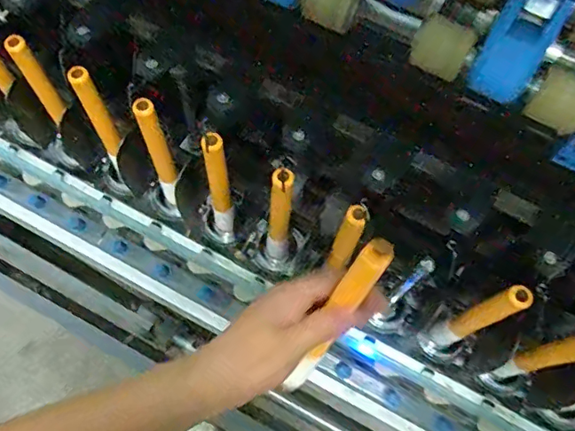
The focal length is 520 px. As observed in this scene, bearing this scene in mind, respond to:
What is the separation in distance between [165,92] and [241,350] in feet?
0.848

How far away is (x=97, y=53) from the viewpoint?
47.2cm

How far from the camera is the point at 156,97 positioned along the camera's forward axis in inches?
19.18

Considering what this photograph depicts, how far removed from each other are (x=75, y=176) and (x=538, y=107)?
0.521 metres

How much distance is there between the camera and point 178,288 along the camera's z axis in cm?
76.3

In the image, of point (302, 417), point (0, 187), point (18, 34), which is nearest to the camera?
point (18, 34)

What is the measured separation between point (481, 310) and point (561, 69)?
241 millimetres

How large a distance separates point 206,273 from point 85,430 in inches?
13.44

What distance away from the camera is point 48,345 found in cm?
136.4

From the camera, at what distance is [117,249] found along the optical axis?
727 millimetres

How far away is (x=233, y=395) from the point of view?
0.360 meters

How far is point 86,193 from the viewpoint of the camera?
0.652m

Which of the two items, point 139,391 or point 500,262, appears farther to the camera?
point 500,262

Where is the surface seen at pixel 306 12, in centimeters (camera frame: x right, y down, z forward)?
(1.1, -11.7, 30.2)

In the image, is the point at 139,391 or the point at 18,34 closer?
the point at 139,391

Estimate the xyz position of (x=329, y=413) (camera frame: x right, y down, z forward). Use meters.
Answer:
(0.095, 0.449, 1.188)

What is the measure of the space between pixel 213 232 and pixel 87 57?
0.804 feet

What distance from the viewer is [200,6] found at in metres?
0.426

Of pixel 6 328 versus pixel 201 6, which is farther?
pixel 6 328

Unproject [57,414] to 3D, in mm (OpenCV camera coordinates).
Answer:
(-162, 140, 366)

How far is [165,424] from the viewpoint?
36.2cm

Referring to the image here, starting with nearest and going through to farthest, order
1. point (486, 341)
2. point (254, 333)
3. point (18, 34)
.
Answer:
1. point (254, 333)
2. point (18, 34)
3. point (486, 341)

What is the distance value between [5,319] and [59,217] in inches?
29.86
